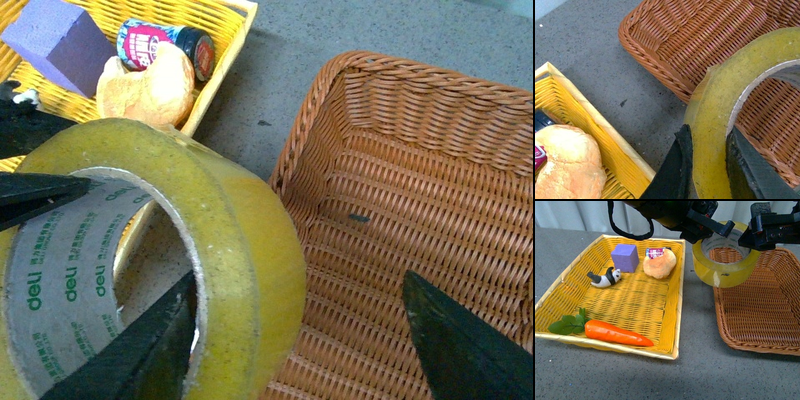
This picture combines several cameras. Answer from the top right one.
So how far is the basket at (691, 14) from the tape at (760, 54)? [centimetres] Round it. Around 27 cm
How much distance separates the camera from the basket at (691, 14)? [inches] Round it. Around 13 in
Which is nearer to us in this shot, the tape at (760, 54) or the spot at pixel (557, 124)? The tape at (760, 54)
